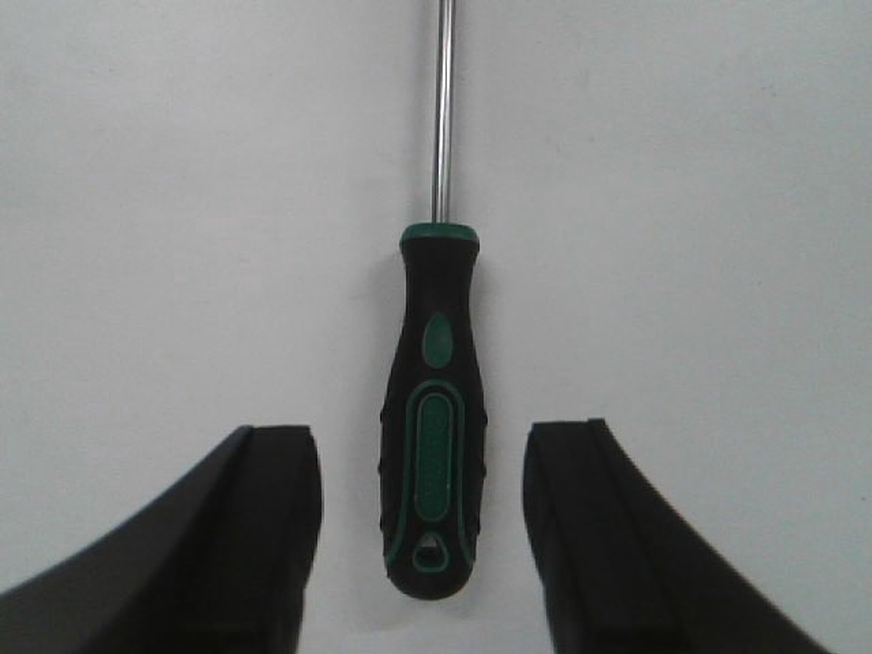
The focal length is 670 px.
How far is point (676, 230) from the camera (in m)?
0.239
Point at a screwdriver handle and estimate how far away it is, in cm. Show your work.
Position in the image: (431, 466)
Opposite edges: (428, 598), (438, 224)
Apparent span = sqrt((438 - 428)^2 + (598 - 224)^2) = 374 px
Physical span: about 11.0 cm
Distance from the camera = focal length * physical span / apparent span = 670 * 11.0 / 374 = 19.7 cm
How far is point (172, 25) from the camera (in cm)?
24.5
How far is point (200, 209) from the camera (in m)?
0.236
